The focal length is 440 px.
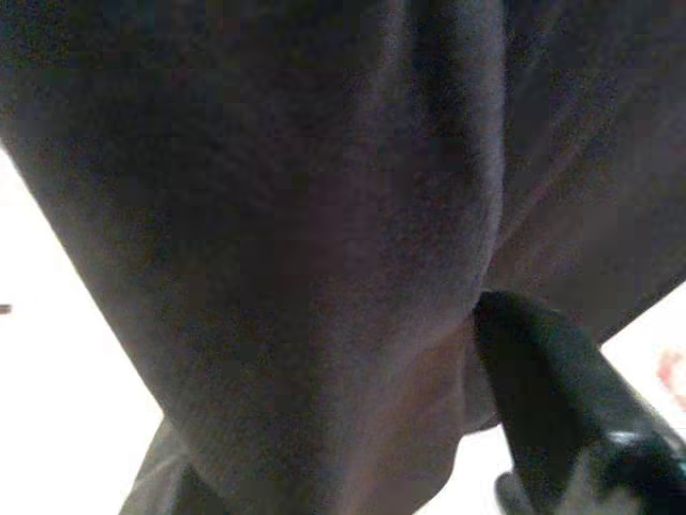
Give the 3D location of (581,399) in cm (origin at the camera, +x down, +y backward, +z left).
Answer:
(1.9, -5.9, -3.2)

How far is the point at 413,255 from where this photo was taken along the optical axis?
0.06 metres

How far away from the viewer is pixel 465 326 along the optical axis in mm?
87

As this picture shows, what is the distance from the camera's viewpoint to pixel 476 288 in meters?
0.08

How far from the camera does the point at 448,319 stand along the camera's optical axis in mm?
80

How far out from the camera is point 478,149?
0.06m

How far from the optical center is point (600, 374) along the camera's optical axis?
0.06 metres

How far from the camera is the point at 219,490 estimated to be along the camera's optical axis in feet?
0.20

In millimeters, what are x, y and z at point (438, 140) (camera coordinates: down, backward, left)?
(-17, -61, -13)

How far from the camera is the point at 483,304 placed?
8.3 cm

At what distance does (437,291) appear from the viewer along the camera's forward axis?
2.89 inches

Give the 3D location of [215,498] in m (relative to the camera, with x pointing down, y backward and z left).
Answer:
(0.033, -0.059, 0.018)
